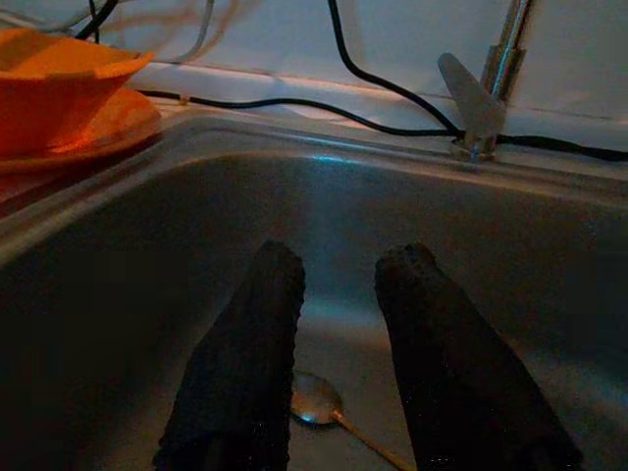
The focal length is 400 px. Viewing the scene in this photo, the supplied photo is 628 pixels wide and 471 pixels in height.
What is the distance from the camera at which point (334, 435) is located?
29.5 cm

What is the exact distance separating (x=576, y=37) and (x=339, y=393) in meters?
0.361

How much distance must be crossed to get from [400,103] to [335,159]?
0.104 meters

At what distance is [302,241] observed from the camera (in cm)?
35.7

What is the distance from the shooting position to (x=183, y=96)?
0.432 metres

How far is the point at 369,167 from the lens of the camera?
0.328 meters

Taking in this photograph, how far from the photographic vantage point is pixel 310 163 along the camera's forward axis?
33.4 cm

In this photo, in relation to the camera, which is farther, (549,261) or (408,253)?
(549,261)

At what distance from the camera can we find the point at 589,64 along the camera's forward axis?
0.341 m

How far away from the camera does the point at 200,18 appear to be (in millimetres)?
406

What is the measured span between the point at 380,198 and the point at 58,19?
0.394 meters

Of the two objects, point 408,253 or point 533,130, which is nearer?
point 408,253

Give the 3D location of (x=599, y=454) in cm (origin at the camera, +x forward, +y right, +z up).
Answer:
(29.9, 21.9, -16.9)

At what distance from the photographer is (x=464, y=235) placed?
32.4 cm

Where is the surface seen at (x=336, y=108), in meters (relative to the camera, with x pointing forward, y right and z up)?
(0.397, 0.025, 0.125)

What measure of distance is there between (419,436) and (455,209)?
0.271 m

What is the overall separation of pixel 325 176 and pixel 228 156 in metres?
0.082

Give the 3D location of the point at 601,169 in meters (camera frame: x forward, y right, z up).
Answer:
(0.338, 0.250, 0.054)

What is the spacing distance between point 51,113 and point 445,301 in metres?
0.263

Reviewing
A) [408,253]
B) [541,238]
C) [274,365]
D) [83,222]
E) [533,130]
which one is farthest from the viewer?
[533,130]

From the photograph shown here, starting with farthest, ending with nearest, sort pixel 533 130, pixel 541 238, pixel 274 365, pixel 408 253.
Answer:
pixel 533 130, pixel 541 238, pixel 408 253, pixel 274 365

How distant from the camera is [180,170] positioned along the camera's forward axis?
0.959 feet

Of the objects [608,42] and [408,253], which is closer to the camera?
[408,253]
